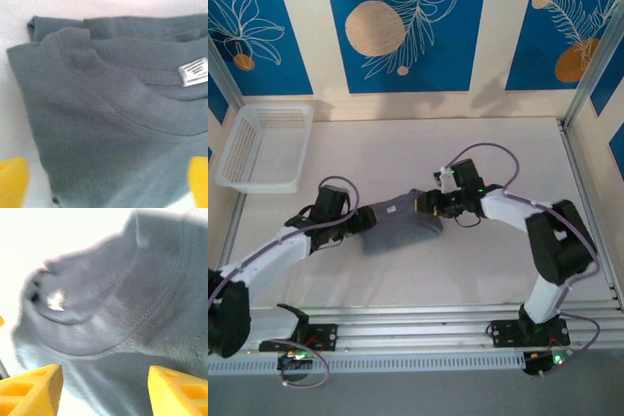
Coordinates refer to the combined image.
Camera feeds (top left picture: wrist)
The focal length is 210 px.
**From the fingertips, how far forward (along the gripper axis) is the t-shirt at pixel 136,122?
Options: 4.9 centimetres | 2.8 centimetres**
4.9 centimetres

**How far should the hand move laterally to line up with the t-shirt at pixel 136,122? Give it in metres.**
right by 0.020 metres

